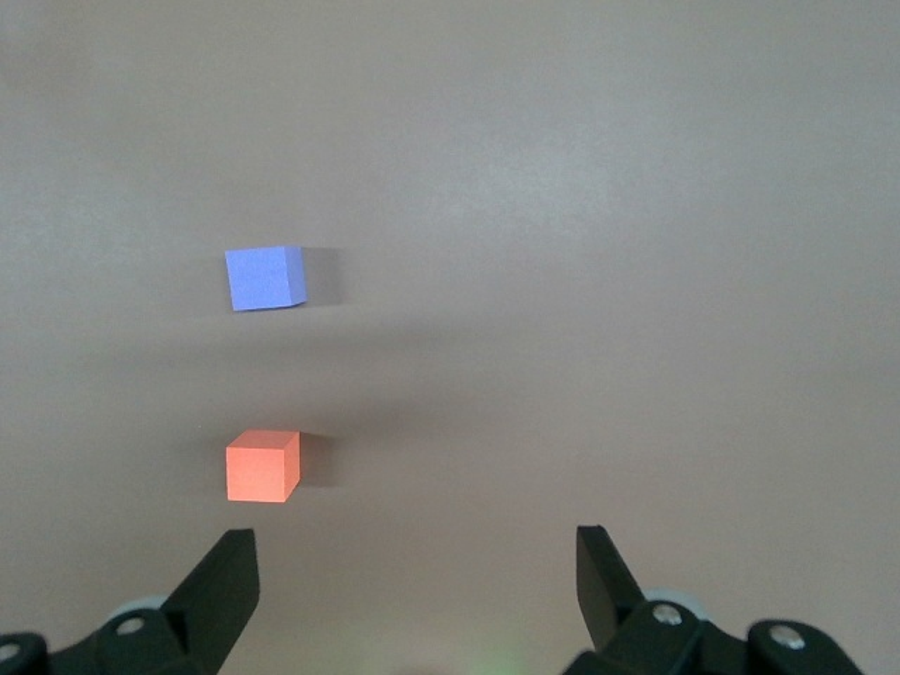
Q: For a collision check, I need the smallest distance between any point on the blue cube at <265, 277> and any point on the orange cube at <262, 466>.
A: Approximately 14 cm.
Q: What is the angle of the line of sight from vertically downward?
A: Approximately 9°.
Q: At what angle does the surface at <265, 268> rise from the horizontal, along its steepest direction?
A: Approximately 1°.
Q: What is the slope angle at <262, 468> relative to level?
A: Approximately 3°.
